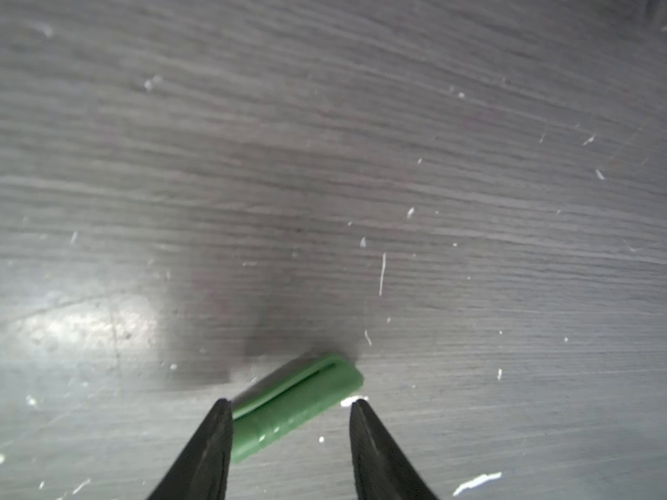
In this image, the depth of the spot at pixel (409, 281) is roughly 12.2 cm.
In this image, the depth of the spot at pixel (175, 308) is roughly 8.9 cm.
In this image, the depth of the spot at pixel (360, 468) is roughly 8.4 cm.
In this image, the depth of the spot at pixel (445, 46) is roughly 10.1 cm.
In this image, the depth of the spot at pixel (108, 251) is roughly 7.7 cm.
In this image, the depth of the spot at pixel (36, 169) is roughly 6.6 cm.
